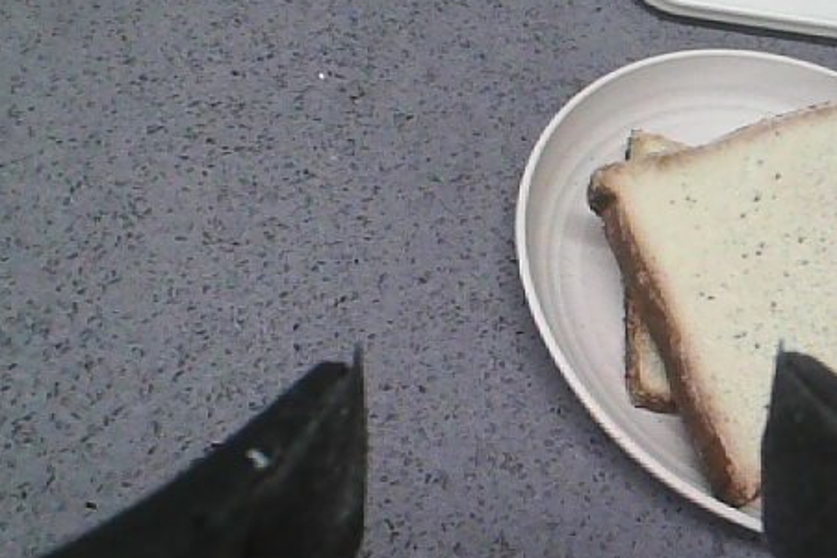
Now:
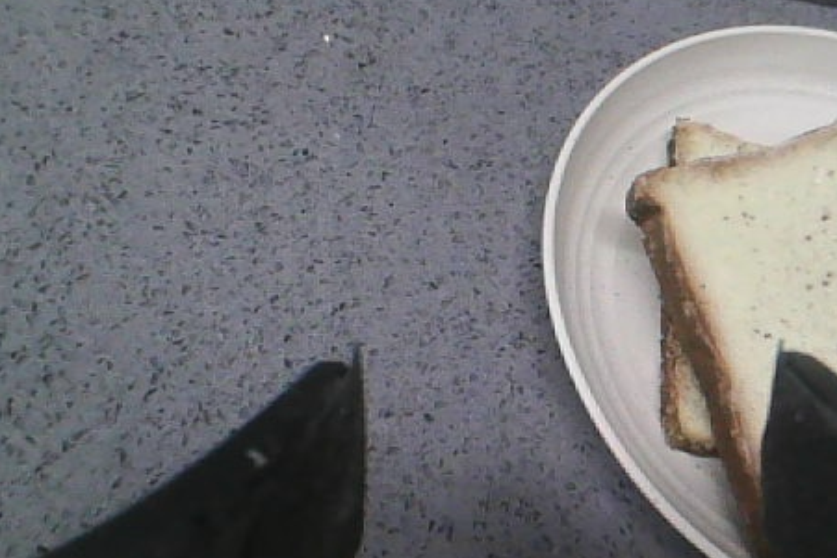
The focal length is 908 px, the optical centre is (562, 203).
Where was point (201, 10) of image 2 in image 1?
[210, 55]
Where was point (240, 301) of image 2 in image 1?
[253, 297]
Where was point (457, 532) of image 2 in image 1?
[451, 483]
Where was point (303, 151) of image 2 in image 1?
[304, 171]
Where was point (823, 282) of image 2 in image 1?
[756, 252]
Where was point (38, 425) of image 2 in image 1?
[81, 403]
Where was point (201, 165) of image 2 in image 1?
[215, 185]
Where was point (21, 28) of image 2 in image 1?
[53, 75]
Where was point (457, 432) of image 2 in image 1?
[447, 401]
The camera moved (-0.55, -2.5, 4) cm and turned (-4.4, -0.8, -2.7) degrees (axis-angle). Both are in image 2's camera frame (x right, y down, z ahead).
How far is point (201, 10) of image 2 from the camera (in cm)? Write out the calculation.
Match in image 1: (210, 55)
Lens distortion: small
Without the rotation = (210, 55) rotated by (4.4, 0.8, 2.7) degrees = (228, -33)
Parallax in y = -33 - 10 = -43 px
Pixels from centre = -33 - 203 = -236 px
Depth = (focal length * move down - pixels from centre * move ahead) / parallax = (908 * (-2.5) - (-236) * 4) / (-43) = (-2270 - (-944)) / (-43) = -1326 / (-43) = 30.8 cm
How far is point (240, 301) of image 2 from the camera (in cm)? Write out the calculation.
Match in image 1: (253, 297)
Lens distortion: small
Without the rotation = (253, 297) rotated by (4.4, 0.8, 2.7) degrees = (266, 212)
Parallax in y = 212 - 301 = -89 px
Pixels from centre = 212 - 203 = 9 px
Depth = (focal length * move down - pixels from centre * move ahead) / parallax = (908 * (-2.5) - 9 * 4) / (-89) = (-2270 - 36) / (-89) = -2306 / (-89) = 25.9 cm
